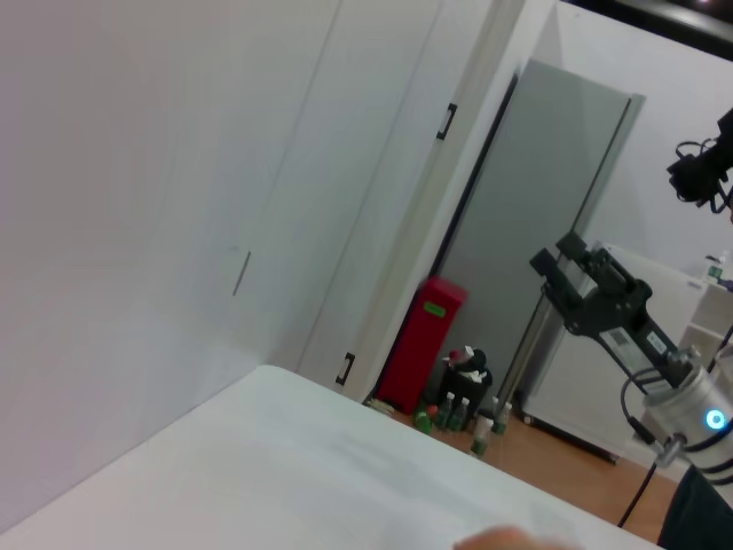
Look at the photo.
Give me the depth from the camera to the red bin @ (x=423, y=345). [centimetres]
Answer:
About 245.6 cm.
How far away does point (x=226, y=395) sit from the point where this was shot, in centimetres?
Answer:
About 71.8 cm.
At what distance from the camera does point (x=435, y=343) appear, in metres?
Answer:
About 2.453 m.
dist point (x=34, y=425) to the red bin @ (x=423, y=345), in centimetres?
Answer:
About 212.0 cm.
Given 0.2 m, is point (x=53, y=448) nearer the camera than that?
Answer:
No.
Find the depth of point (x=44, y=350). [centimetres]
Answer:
About 35.6 cm.
